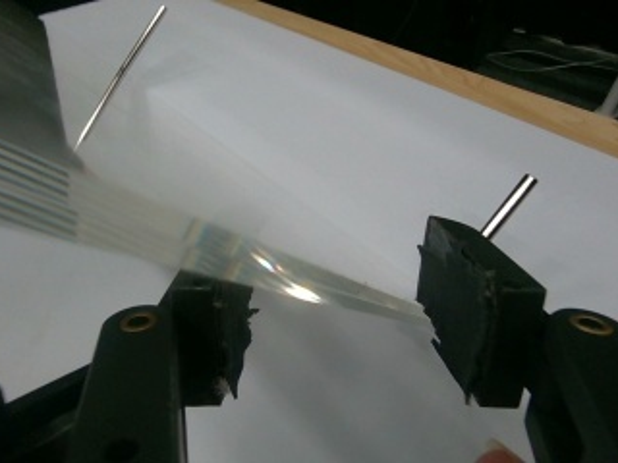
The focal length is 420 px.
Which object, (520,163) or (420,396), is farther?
(520,163)

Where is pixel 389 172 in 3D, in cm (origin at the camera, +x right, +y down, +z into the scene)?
(4.9, -3.6, 26.2)

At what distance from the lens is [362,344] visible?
180 millimetres

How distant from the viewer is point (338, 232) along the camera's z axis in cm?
22.6

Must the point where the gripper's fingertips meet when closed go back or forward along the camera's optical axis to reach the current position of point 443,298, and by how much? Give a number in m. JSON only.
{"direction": "back", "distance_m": 0.022}

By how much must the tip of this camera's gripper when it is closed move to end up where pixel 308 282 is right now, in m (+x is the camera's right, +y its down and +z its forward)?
(-0.006, 0.018, 0.086)

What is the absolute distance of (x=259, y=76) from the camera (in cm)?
35.9

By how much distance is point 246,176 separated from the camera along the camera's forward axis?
0.26 metres

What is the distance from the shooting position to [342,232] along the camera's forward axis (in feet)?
0.74

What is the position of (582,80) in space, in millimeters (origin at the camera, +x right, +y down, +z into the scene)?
(1062, -590, 1656)

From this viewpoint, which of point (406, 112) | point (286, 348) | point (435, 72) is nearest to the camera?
point (286, 348)

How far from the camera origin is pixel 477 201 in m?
0.24

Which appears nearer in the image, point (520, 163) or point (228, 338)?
point (228, 338)

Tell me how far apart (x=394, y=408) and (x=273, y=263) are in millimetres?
87

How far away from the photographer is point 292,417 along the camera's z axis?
6.25 inches

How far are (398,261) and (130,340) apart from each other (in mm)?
165

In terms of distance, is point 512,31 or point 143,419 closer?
point 143,419

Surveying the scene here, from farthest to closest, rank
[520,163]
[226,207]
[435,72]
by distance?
[435,72], [520,163], [226,207]

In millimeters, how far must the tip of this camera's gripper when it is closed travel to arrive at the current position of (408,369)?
85

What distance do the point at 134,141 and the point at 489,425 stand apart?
0.881 ft

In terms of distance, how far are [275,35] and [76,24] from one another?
0.23 m

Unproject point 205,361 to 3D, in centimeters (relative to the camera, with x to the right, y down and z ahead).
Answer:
(-1.9, 2.4, 7.5)

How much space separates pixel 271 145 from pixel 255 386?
0.554 ft

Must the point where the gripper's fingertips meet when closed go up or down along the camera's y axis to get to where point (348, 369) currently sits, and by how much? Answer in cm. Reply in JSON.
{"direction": "down", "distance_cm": 5.0}

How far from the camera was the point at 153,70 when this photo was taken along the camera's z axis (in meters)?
0.37

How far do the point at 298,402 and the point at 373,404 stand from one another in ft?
0.10

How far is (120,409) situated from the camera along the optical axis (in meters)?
0.05
